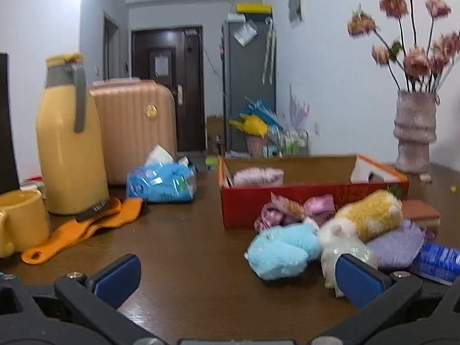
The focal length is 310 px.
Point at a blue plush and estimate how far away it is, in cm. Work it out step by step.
Position in the image: (284, 248)
Edges: (246, 260), (319, 243)
Apparent size = sqrt((319 - 246)^2 + (260 - 243)^2) = 75 px
True size ≈ 8.4 cm
Depth = focal length * true size / apparent size = 310 * 8.4 / 75 = 34.7 cm
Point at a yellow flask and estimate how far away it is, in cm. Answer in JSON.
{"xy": [71, 141], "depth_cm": 49.6}
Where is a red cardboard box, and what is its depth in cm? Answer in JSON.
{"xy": [306, 195], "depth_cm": 46.2}
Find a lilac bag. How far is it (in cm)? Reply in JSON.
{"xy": [398, 242], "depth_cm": 32.1}
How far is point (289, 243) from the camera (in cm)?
33.5
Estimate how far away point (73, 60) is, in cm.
47.9
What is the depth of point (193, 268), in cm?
36.6
